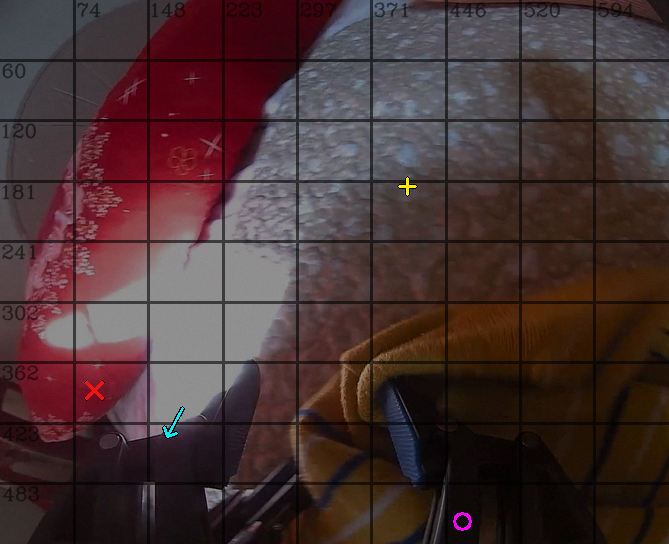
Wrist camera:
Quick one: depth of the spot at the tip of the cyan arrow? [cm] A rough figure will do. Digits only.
6
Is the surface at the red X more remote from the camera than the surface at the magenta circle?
Yes
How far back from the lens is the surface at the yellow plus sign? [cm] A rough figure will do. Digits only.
18
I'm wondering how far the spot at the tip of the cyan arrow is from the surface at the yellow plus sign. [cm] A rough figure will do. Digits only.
18
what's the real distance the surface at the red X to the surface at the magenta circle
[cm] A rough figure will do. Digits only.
53
